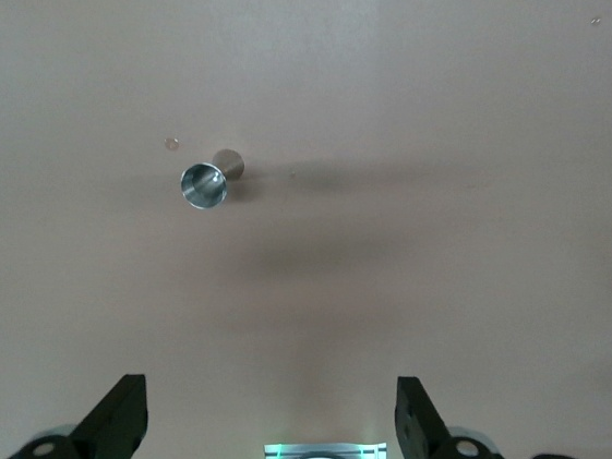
The distance from the camera to the spot at (479, 125) is 51.1 cm.
The depth of the spot at (513, 301) is 58.8 cm.
As far as I can tell, the spot at (563, 57) is 48.3 cm from the camera.
The camera sees the spot at (338, 457) at a depth of 68.9 cm.
